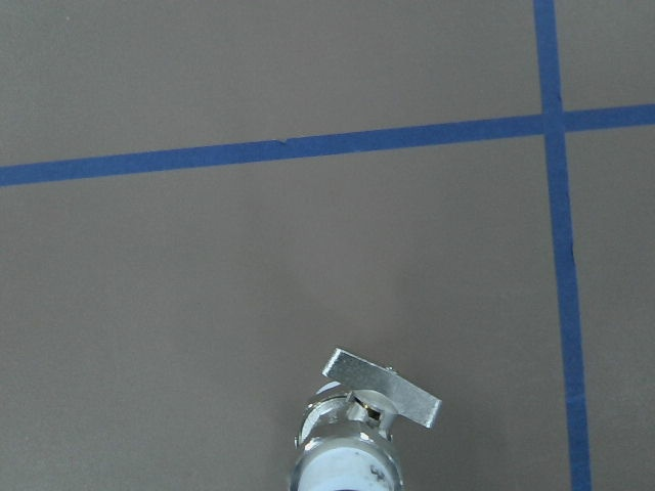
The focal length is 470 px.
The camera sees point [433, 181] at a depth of 23.7 cm.
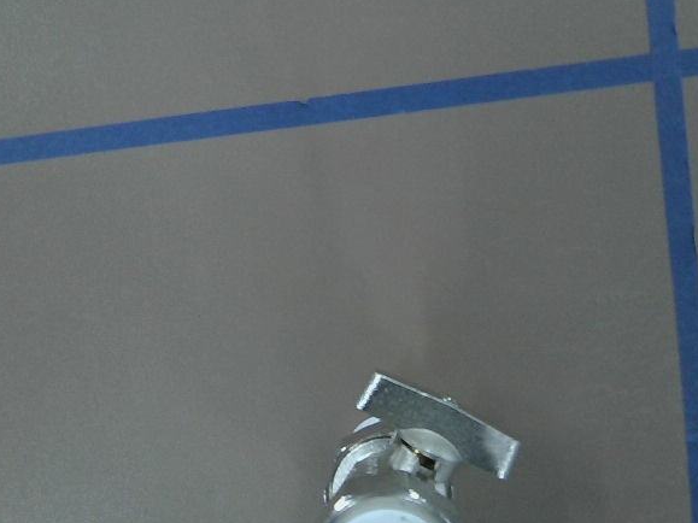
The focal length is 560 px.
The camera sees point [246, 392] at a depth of 22.3 cm.
